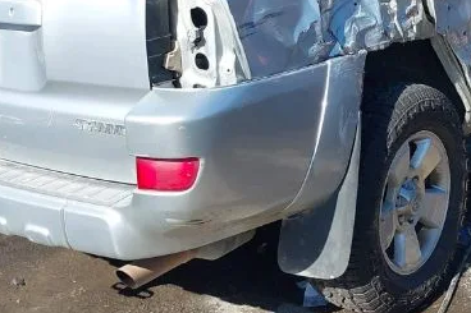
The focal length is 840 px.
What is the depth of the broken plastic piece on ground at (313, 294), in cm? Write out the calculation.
Endpoints: (297, 283), (328, 306)
Physical size ≈ 16.5 cm
Size in pixels = √((328 − 297)² + (306 − 283)²) = 39 px
Distance = focal length × physical size ÷ size in pixels = 840 × 16.5 ÷ 39 = 355.4 cm
